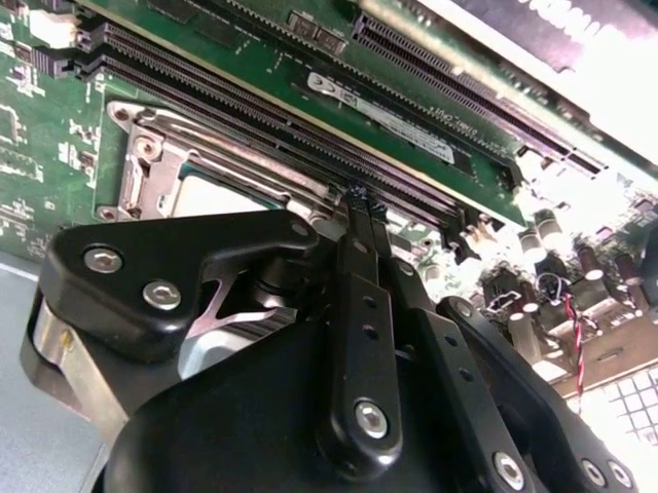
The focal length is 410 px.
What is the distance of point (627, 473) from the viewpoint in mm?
78

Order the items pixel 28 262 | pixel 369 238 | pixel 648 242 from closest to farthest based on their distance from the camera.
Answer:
1. pixel 369 238
2. pixel 648 242
3. pixel 28 262

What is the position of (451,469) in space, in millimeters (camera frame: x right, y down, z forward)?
(20, 37, 66)

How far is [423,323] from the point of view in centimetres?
9.4

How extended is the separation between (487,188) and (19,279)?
227 millimetres

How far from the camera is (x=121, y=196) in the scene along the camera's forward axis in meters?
0.164

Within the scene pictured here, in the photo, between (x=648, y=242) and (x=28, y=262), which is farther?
(x=28, y=262)

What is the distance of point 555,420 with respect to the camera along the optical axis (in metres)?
0.084

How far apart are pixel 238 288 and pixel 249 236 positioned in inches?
0.69

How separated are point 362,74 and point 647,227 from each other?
0.122 metres

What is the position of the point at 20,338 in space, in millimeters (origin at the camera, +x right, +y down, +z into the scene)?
(-147, 45, 193)

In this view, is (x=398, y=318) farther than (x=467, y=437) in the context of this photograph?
Yes

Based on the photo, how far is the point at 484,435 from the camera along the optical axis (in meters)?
0.067

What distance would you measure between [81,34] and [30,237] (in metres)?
0.132

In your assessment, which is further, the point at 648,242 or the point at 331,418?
the point at 648,242

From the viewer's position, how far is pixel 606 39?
0.155 feet

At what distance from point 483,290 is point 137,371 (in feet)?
0.502

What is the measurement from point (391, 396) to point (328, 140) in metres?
0.091

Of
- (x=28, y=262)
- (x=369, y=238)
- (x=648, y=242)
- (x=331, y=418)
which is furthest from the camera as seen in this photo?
(x=28, y=262)

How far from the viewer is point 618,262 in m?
0.162

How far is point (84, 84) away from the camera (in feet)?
0.448

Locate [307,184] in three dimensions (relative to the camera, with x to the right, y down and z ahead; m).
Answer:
(-0.007, -0.022, 0.153)

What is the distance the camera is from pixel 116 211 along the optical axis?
176 mm
